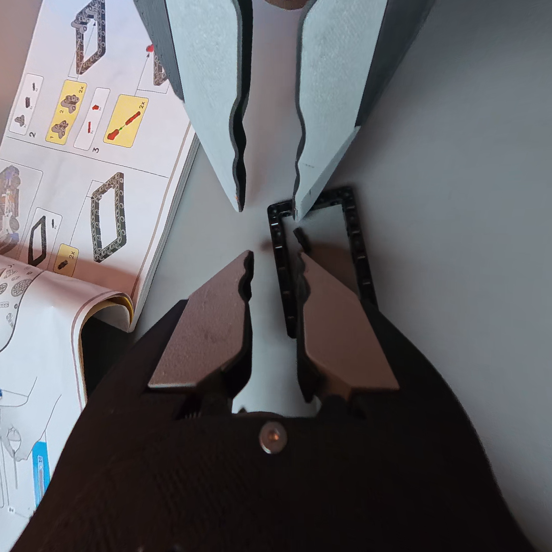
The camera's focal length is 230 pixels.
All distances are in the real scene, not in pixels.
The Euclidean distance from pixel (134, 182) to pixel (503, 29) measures 0.261 m.
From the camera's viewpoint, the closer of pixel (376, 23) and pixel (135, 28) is pixel (376, 23).
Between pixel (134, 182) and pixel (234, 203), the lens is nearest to pixel (234, 203).
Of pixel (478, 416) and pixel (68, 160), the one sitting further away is pixel (68, 160).
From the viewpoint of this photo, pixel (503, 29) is 0.139 m away.
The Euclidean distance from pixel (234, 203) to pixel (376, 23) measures 0.099 m.
